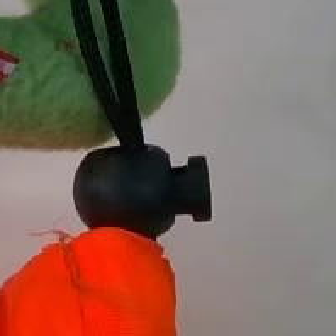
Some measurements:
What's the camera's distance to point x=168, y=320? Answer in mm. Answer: Roughly 100 mm from the viewpoint.
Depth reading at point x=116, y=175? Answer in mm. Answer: 108 mm from the camera.
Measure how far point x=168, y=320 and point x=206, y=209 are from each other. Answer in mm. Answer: It's about 20 mm.
